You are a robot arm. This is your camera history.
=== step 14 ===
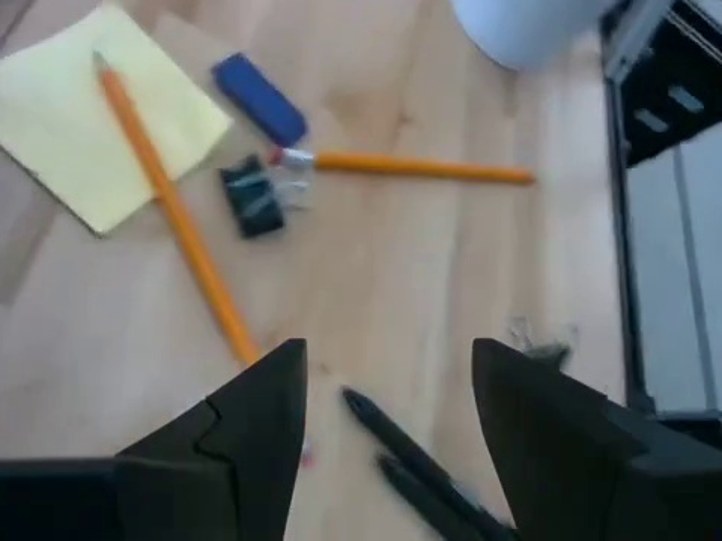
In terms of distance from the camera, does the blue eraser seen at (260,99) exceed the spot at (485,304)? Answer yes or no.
No.
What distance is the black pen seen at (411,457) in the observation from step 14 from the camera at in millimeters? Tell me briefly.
About 208 millimeters from the camera.
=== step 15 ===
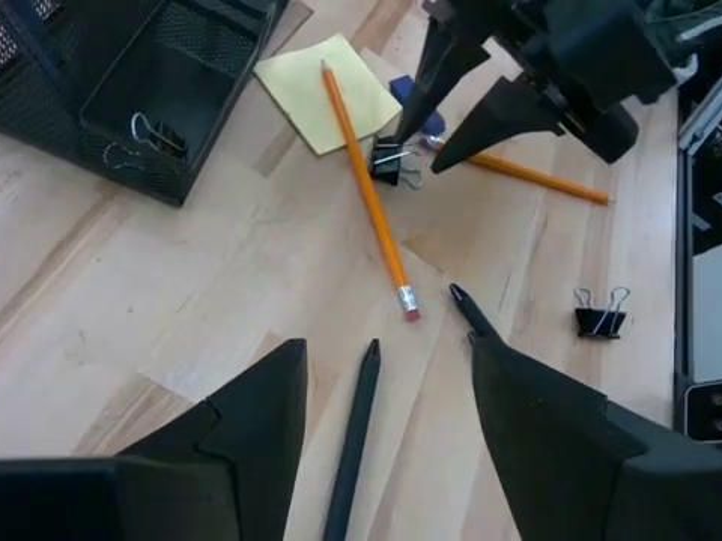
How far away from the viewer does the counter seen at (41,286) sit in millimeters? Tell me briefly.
About 206 millimeters.
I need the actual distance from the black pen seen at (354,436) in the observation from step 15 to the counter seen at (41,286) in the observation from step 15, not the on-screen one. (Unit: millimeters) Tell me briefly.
157 millimeters
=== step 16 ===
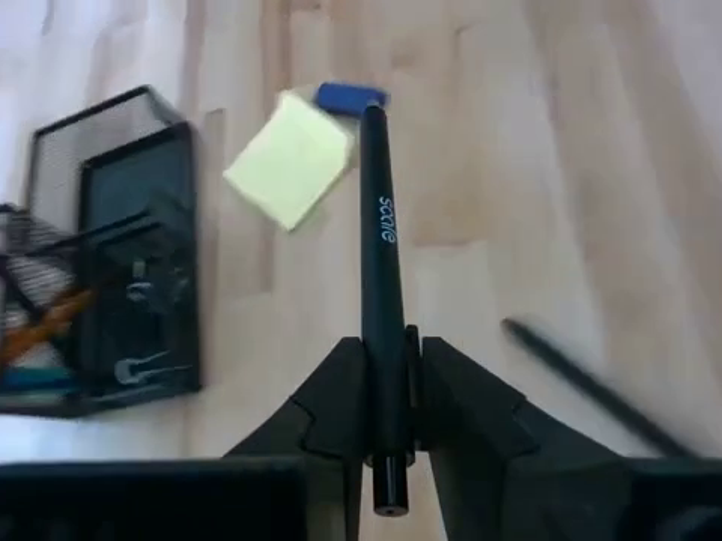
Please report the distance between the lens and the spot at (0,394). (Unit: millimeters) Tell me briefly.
Maybe 248 millimeters.
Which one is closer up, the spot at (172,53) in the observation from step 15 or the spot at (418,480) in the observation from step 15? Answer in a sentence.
The spot at (418,480) in the observation from step 15 sits closer.
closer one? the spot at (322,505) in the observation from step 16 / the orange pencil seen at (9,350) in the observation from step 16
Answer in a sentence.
The spot at (322,505) in the observation from step 16 is closer.
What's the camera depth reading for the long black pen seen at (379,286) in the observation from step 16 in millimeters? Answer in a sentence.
The camera is 111 millimeters from the long black pen seen at (379,286) in the observation from step 16.
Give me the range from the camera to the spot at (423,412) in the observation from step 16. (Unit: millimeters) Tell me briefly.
Close to 96 millimeters.
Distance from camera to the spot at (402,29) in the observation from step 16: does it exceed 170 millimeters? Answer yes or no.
Yes.
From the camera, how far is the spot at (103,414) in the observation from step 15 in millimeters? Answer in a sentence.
It's roughly 197 millimeters from the lens.
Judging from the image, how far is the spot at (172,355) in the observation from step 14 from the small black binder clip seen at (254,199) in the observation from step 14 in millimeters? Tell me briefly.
Around 73 millimeters.
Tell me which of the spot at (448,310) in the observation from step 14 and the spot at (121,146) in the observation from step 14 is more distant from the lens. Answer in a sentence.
The spot at (448,310) in the observation from step 14 lies farther out.
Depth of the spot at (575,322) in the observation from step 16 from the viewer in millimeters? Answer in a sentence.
Its depth is about 248 millimeters.
